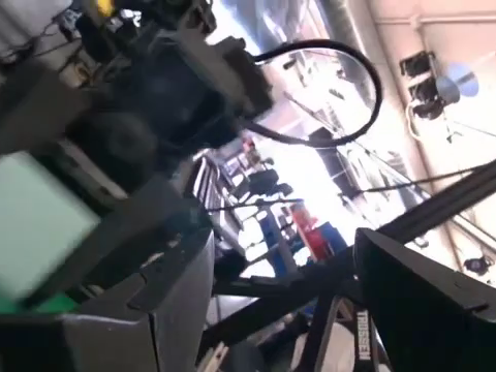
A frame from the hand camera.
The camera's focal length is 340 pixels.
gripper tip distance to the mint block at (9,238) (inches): 3.0
